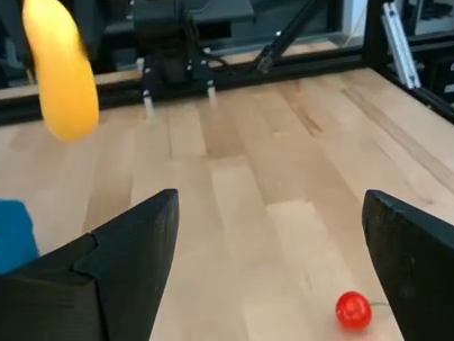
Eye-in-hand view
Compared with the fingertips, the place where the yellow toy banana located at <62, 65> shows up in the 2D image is higher.
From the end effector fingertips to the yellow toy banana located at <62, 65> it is 146mm.
